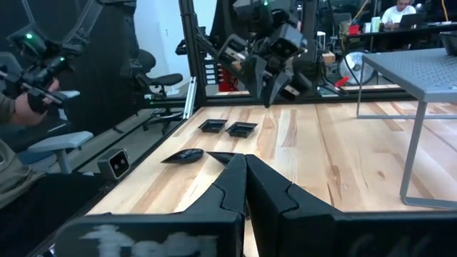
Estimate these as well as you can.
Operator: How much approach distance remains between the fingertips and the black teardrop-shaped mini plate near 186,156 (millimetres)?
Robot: Still 324 millimetres.
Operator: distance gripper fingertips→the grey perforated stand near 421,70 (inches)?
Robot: Roughly 14.2 inches.
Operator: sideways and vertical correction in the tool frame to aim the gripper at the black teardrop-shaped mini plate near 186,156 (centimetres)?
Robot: Shift 9.4 centimetres to the left and 16.1 centimetres down.
